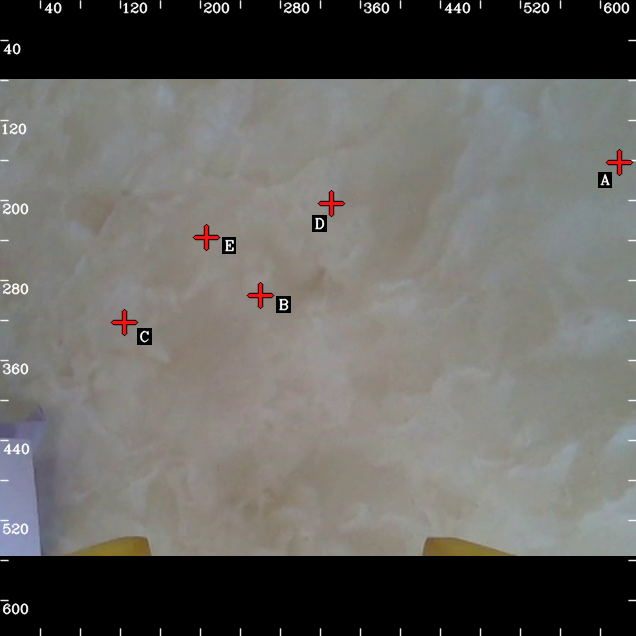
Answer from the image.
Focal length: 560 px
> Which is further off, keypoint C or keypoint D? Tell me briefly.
Keypoint C is the more distant one.
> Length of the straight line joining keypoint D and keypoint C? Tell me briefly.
Straight line: 12.1cm.
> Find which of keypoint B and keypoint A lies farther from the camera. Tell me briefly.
Farther: keypoint B
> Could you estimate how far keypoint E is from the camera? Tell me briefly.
About 25.1cm from the camera.
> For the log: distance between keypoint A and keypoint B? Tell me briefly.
13.1cm
